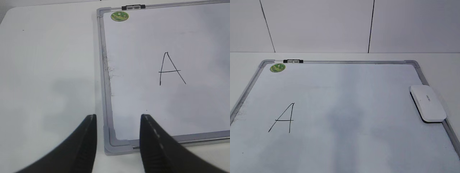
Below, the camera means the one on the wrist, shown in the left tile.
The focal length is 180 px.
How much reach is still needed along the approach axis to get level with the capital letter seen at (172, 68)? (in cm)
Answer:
28.0
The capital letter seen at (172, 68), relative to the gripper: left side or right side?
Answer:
right
